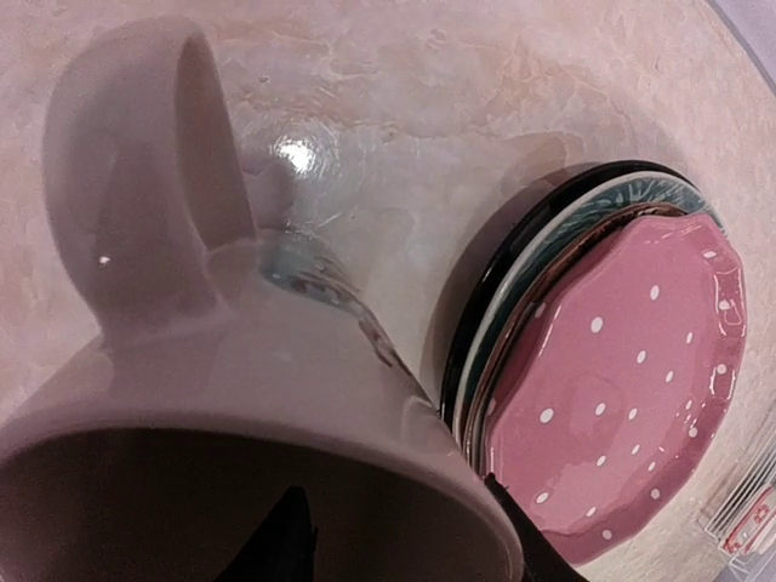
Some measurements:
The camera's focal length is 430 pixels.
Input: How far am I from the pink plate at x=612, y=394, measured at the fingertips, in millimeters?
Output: 135 mm
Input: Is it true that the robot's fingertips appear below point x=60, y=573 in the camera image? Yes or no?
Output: no
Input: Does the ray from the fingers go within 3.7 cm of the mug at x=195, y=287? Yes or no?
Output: no
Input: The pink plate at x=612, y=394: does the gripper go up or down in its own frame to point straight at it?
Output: down
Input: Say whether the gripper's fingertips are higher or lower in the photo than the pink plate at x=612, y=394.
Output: lower
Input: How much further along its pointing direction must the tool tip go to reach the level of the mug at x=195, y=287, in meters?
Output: 0.080 m
